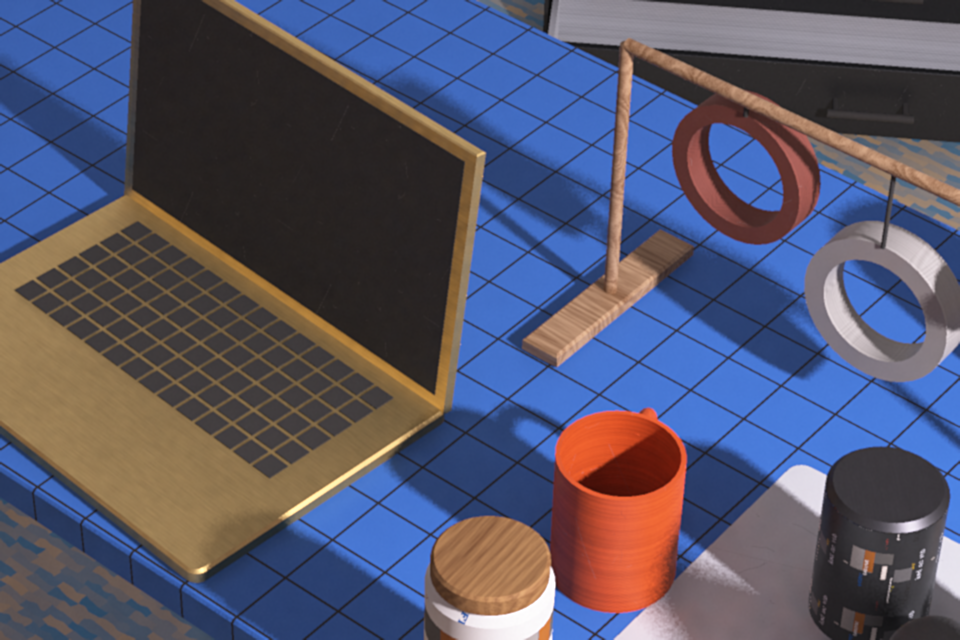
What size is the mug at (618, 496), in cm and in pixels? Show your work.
Actual size ≈ 12.4 cm
Endpoints: (612, 612), (623, 411)
Apparent size = √((623 − 612)² + (612 − 411)²) = 201 px
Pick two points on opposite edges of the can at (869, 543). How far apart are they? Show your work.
Actual size ≈ 7.3 cm
Endpoints: (817, 536), (939, 554)
Apparent size = √((939 − 817)² + (554 − 536)²) = 123 px
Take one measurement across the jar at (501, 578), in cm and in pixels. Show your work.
Actual size ≈ 7.3 cm
Endpoints: (425, 578), (554, 578)
Apparent size = 554 − 425 = 129 px
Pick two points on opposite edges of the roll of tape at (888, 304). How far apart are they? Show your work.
Actual size ≈ 10.5 cm
Endpoints: (827, 243), (943, 359)
Apparent size = √((943 − 827)² + (359 − 243)²) = 164 px
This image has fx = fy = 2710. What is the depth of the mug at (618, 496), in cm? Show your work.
Depth = focal length × actual size / apparent size = 2710 × 12.4 / 201 = 167.2 cm
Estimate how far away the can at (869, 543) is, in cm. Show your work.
Depth = focal length × actual size / apparent size = 2710 × 7.3 / 123 = 160.8 cm
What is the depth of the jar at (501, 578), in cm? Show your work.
Depth = focal length × actual size / apparent size = 2710 × 7.3 / 129 = 153.4 cm
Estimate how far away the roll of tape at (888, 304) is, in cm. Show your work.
Depth = focal length × actual size / apparent size = 2710 × 10.5 / 164 = 173.5 cm
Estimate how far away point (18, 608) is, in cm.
284.4
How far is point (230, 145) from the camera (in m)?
1.855
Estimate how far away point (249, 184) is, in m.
1.856
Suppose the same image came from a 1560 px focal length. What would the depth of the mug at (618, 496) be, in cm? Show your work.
Depth = focal length × actual size / apparent size = 1560 × 12.4 / 201 = 96.2 cm
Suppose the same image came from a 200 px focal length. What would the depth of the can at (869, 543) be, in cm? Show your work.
Depth = focal length × actual size / apparent size = 200 × 7.3 / 123 = 11.9 cm
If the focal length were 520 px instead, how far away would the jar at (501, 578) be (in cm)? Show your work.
Depth = focal length × actual size / apparent size = 520 × 7.3 / 129 = 29.4 cm
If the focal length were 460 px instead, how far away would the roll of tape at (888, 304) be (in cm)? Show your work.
Depth = focal length × actual size / apparent size = 460 × 10.5 / 164 = 29.5 cm
